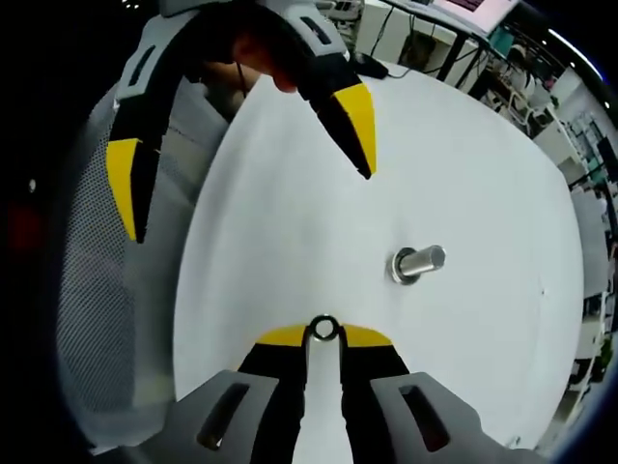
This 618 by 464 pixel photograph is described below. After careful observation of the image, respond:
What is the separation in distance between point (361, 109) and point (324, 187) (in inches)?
5.23

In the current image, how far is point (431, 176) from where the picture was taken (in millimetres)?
231

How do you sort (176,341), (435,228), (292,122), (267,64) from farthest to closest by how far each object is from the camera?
(292,122)
(435,228)
(176,341)
(267,64)

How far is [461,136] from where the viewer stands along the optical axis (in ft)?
0.861

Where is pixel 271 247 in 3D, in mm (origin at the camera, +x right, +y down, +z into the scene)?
(-44, 11, 196)

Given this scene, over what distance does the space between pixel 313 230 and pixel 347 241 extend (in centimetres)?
3.5

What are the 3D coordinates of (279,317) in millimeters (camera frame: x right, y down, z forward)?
(-35, 75, 179)

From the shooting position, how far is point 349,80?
79mm

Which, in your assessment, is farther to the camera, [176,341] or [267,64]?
[176,341]

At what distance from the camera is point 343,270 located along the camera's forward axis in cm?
19.4

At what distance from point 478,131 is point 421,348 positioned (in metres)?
0.406

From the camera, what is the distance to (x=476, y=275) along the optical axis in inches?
7.79

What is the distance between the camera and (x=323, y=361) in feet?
0.555

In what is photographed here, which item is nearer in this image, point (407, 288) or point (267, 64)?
point (267, 64)

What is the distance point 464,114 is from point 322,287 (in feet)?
1.446

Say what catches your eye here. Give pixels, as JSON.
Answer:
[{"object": "small metal washer", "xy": [325, 330]}]

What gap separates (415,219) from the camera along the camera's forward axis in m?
0.212

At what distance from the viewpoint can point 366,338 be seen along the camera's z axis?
0.086 meters
